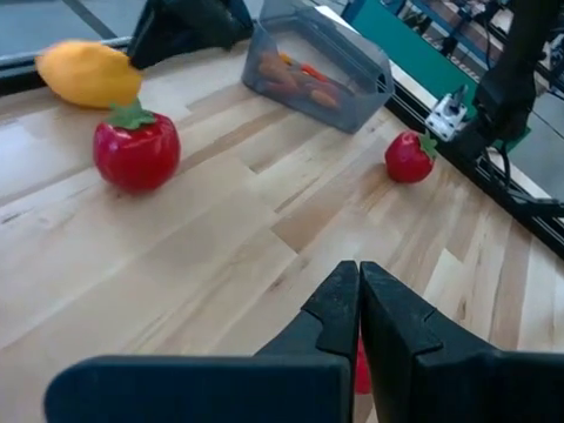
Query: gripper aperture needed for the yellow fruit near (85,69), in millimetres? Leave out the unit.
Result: 56
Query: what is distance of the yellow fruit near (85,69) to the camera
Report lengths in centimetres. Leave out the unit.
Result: 31.5
